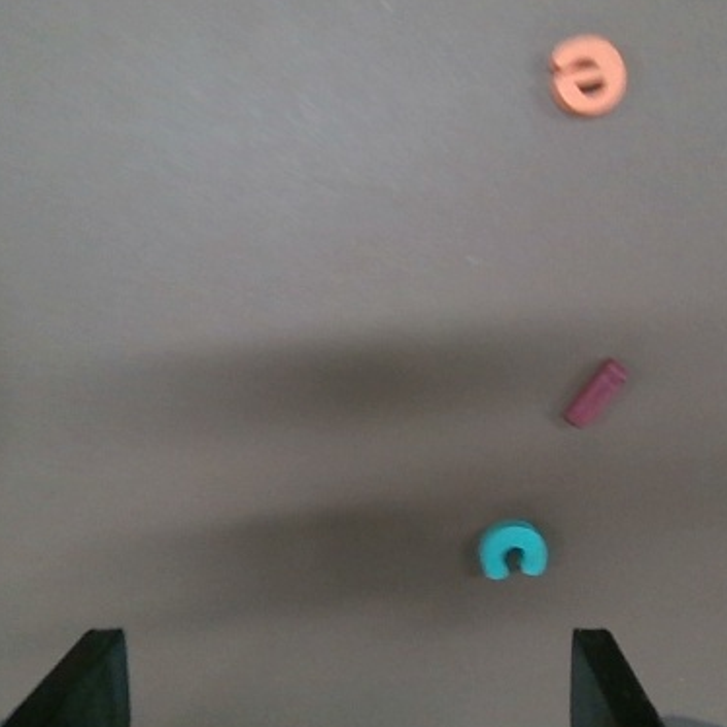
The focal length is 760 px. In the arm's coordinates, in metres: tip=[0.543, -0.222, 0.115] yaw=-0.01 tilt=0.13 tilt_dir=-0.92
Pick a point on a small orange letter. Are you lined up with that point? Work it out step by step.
Small orange letter: pixel (589, 69)
Where the gripper would land: (344, 465)
Error right in the picture ≈ 0.090 m
Error up in the picture ≈ 0.141 m
Picture right, in the arm's axes = (cos(yaw), sin(yaw)) = (cos(-0.01), sin(-0.01)) = (1.000, -0.010)
Picture up, in the arm's axes = (-sin(yaw), cos(yaw)) = (0.010, 1.000)
Move = error right × picture right + error up × picture up = 0.090 × (1.000, -0.010) + 0.141 × (0.010, 1.000) = (0.091, 0.140) m
New position = tip + move = (0.543, -0.222) + (0.091, 0.140) = (0.634, -0.082) m
Length of the move = √(0.091² + 0.140²) = 0.167 m
Lined up (within 0.02 m)? 0.167 ≥ 0.02, so no
